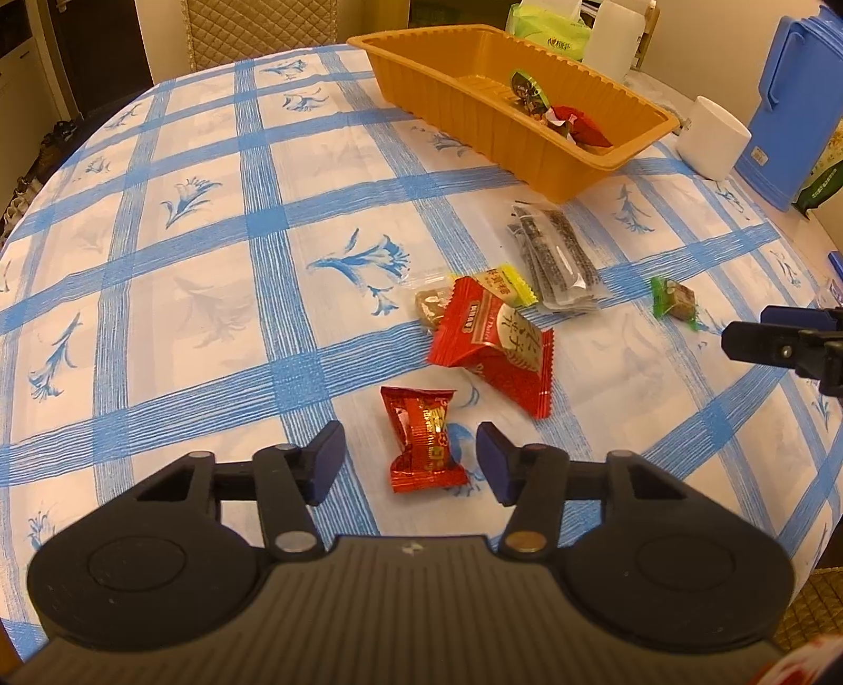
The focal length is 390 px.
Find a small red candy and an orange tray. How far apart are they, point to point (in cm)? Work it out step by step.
Small red candy: at (424, 440), depth ≈ 16.3 cm
Orange tray: at (527, 158), depth ≈ 26.6 cm
Gap across the image ≈ 19.4 cm
Depth gap = 26.6 − 16.3 = 10.3 cm
Straight-line distance = √(gap across the image² + depth gap²) = √(19.4² + 10.3²) = 22.0 cm
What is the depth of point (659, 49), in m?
0.899
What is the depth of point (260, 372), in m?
0.192
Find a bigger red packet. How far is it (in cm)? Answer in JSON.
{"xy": [496, 345], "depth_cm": 16.7}
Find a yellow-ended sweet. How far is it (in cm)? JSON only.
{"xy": [503, 285], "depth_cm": 21.9}
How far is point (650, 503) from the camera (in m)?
0.063
